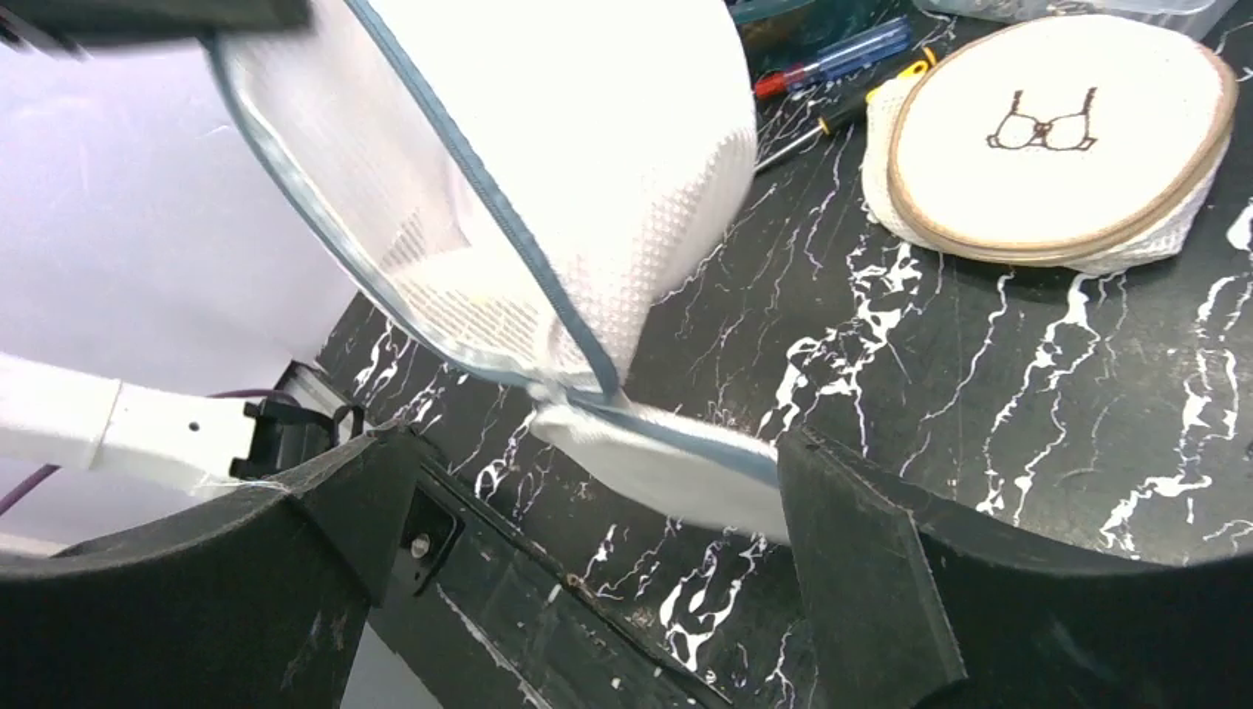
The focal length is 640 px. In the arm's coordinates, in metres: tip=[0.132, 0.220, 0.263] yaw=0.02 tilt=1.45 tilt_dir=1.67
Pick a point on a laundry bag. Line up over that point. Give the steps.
Laundry bag: at (1046, 148)
Spot straight below the gripper: (875, 605)
Offset right in the image ≈ 0.154 m
Offset up in the image ≈ 0.231 m
Image right, in the arm's axes = (cos(yaw), sin(yaw)) = (cos(0.02), sin(0.02)) = (1.000, 0.020)
Image up, in the arm's axes = (-sin(yaw), cos(yaw)) = (-0.020, 1.000)
Move = offset right × image right + offset up × image up = 0.154 × (1.000, 0.020) + 0.231 × (-0.020, 1.000) = (0.149, 0.234) m
Goal = tip + move = (0.132, 0.220) + (0.149, 0.234) = (0.281, 0.454) m
Distance to move = √(0.149² + 0.234²) = 0.277 m
Lined up before the move (within 0.02 m)? 0.277 ≥ 0.02, so no
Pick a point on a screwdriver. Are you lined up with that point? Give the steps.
Screwdriver: at (841, 117)
Spot straight below the gripper: (875, 605)
Offset right in the image ≈ 0.052 m, after correcting for the viewing angle (in raw pixels, the point is left of the landing spot)
Offset up in the image ≈ 0.336 m
Image right, in the arm's axes = (cos(yaw), sin(yaw)) = (cos(0.02), sin(0.02)) = (1.000, 0.020)
Image up, in the arm's axes = (-sin(yaw), cos(yaw)) = (-0.020, 1.000)
Move = offset right × image right + offset up × image up = 0.052 × (1.000, 0.020) + 0.336 × (-0.020, 1.000) = (0.045, 0.337) m
Goal = tip + move = (0.132, 0.220) + (0.045, 0.337) = (0.177, 0.557) m
Distance to move = √(0.045² + 0.337²) = 0.340 m
Lined up (within 0.02 m)? 0.340 ≥ 0.02, so no
